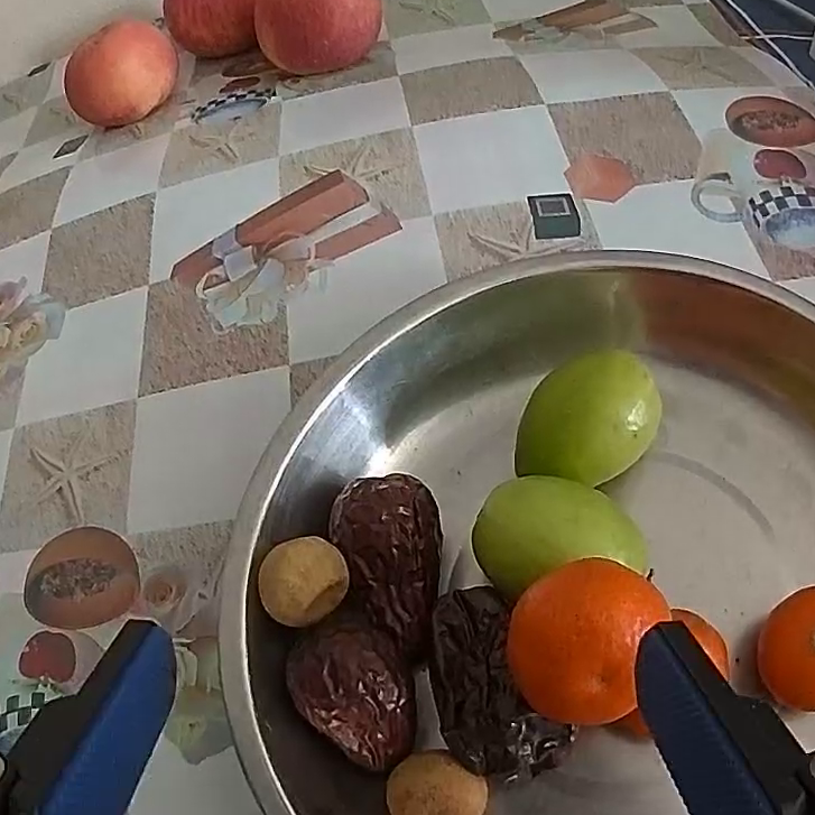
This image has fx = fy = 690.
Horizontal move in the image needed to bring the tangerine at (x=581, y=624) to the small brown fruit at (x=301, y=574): left.
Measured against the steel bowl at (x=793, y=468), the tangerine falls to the left in the image.
